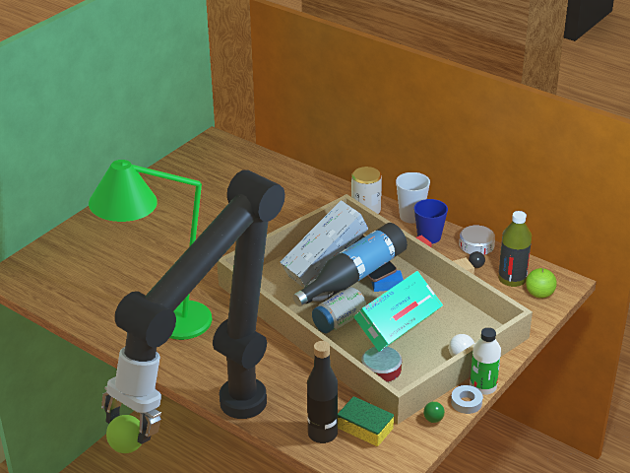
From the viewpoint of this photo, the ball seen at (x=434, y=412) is 2.43 m away.
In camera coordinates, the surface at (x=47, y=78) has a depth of 2.81 m.
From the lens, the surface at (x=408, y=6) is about 3.86 m away.
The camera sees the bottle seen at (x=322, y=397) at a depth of 2.34 m.
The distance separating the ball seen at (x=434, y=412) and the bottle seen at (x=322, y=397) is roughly 0.25 m.
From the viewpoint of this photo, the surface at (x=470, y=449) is 3.44 m away.
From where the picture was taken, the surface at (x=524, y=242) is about 2.73 m away.
